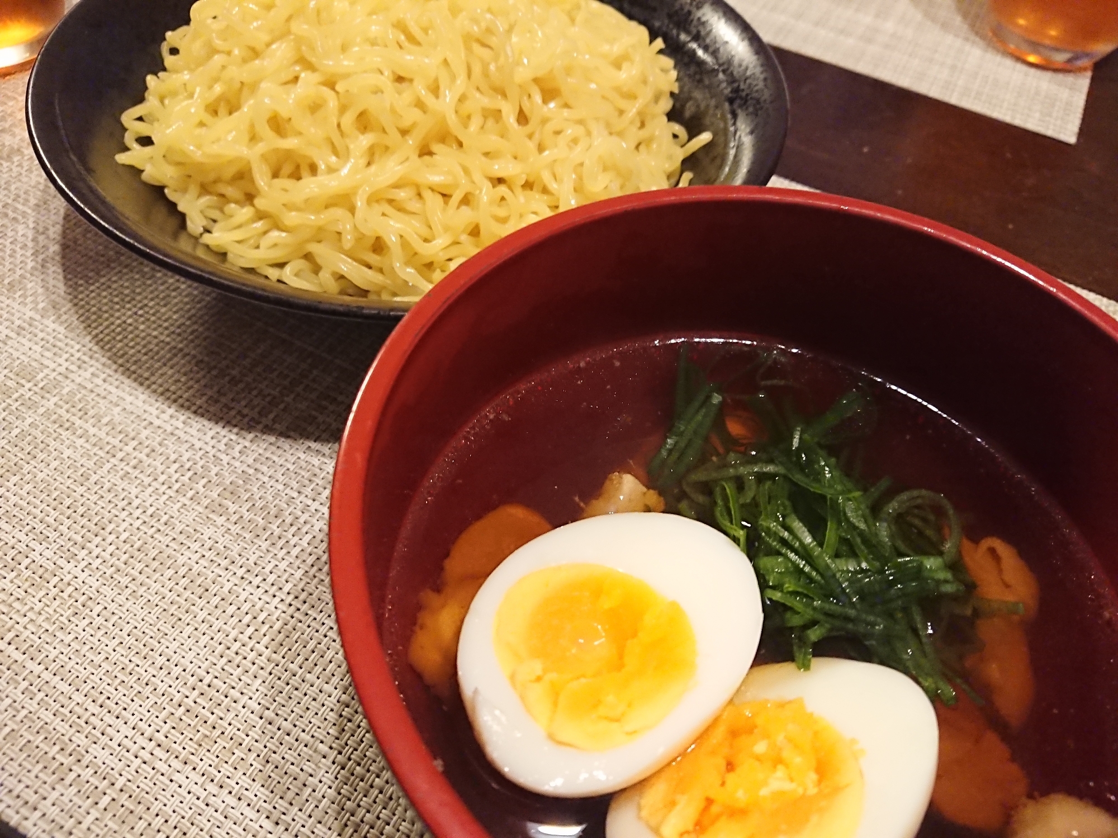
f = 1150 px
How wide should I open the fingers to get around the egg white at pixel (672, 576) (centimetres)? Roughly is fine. 4cm
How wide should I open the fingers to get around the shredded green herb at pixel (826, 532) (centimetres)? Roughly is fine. 4cm
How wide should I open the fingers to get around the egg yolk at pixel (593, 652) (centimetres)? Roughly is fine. 3cm
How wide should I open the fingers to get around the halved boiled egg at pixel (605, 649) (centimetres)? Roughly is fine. 4cm
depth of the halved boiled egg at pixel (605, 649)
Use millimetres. 183mm
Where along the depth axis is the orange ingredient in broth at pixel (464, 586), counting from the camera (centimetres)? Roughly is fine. 19cm
